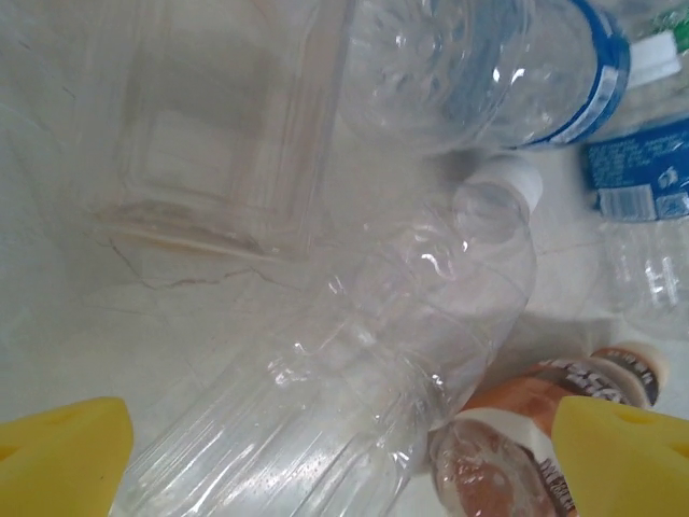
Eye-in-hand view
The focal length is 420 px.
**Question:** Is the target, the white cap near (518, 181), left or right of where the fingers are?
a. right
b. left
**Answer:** a

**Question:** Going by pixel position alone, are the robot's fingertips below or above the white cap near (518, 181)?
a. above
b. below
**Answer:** b

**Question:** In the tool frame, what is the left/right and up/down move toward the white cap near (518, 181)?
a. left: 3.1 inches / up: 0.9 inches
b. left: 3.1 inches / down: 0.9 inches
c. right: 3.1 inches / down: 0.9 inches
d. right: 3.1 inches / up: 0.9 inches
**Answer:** d

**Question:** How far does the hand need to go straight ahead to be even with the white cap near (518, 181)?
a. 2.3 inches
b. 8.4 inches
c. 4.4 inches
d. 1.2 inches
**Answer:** c

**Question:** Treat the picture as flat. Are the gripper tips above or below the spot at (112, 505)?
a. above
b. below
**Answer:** a

